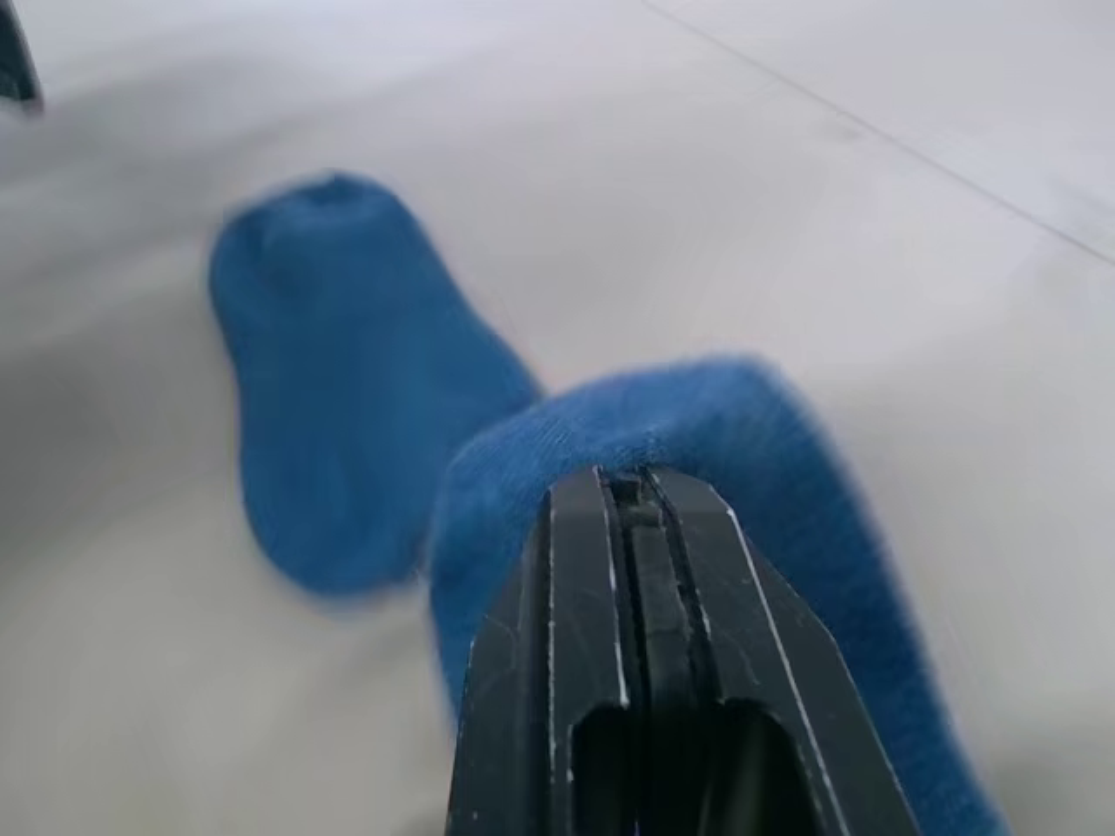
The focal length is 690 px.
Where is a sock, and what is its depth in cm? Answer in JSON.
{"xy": [323, 242], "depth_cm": 23.2}
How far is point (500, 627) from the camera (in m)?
0.063
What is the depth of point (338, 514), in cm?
17.4
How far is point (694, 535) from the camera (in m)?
0.071
